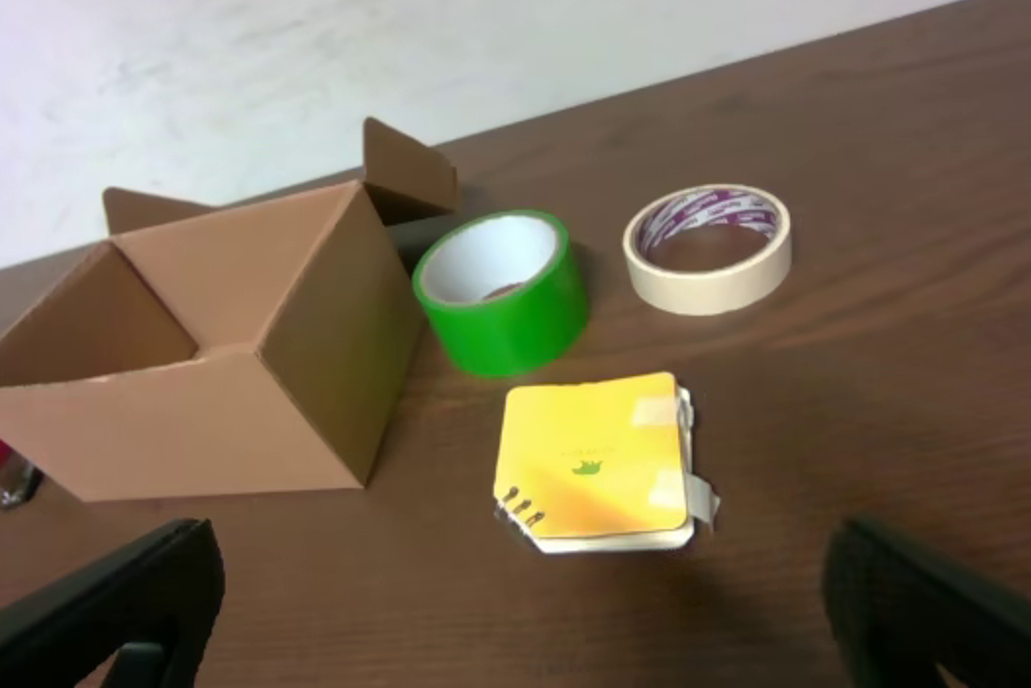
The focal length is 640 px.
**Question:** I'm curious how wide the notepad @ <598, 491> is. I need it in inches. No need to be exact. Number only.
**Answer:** 3

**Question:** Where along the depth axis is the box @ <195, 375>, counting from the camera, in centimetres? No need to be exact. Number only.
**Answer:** 26

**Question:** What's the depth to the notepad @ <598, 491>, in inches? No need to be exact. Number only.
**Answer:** 10

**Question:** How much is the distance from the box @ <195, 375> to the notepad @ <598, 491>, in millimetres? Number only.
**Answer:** 174

